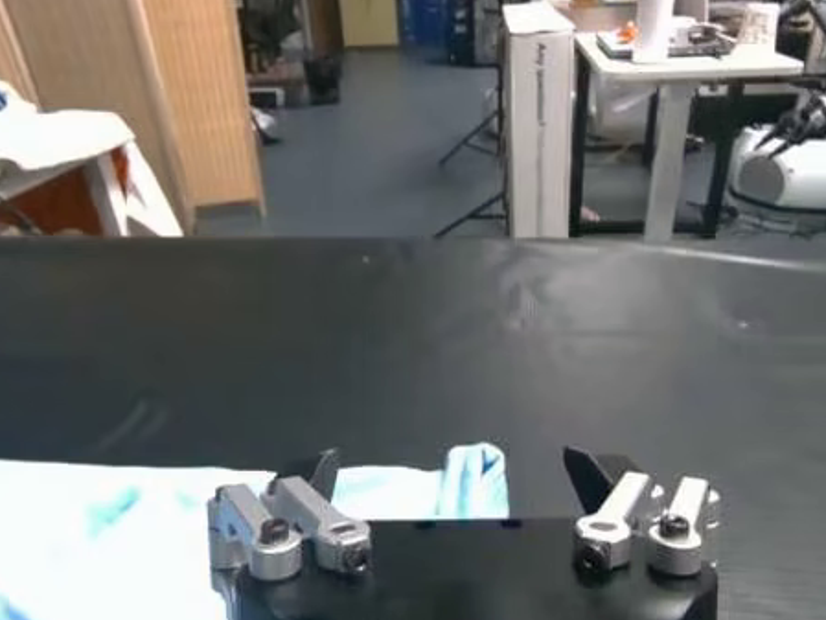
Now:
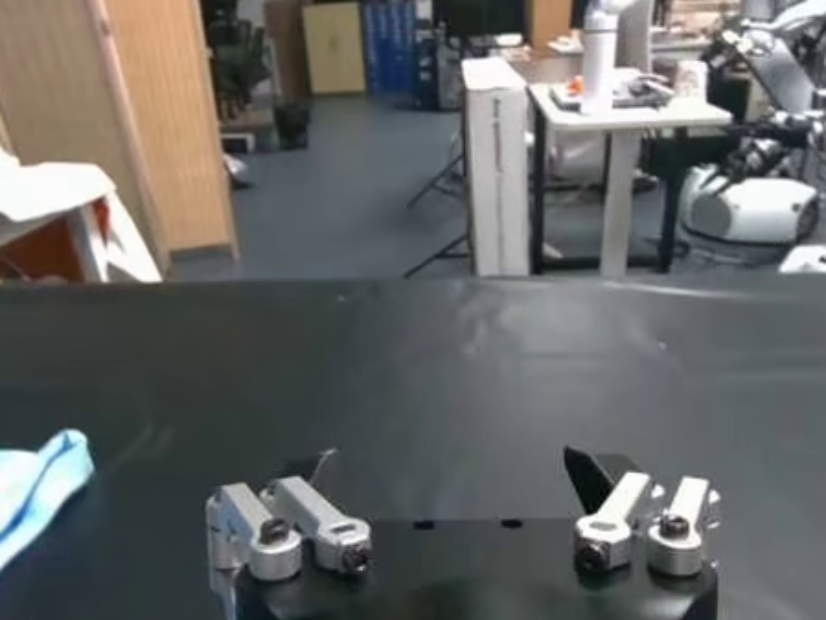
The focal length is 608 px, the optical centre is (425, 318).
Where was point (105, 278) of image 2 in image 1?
[125, 233]
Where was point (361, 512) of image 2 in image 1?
hidden
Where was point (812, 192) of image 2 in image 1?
out of view
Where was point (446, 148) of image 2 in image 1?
[480, 104]
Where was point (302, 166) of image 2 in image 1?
[333, 122]
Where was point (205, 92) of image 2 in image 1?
[232, 38]
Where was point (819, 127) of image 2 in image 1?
out of view
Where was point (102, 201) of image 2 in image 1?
[120, 151]
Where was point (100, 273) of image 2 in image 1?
[119, 227]
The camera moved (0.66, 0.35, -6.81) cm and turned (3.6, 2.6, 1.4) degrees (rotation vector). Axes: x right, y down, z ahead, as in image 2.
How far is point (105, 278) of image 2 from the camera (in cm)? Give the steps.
In image 1: (125, 233)
Lens distortion: small
With the camera's turn undone = (125, 233) rotated by (-3.6, -2.6, -1.4) degrees = (90, 278)
Parallax in x = 90 - 105 = -15 px
Pixels from centre = 90 - 425 = -335 px
Depth = (focal length * move right - pixels from centre * move ahead) / parallax = (608 * 0.66 - (-335) * (-6.81)) / (-15) = (401.28 - 2281.35) / (-15) = -1880.07 / (-15) = 125.3 cm
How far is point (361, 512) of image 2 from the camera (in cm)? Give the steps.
In image 1: hidden, so can't triangulate
Depth by eye: about 34.2 cm
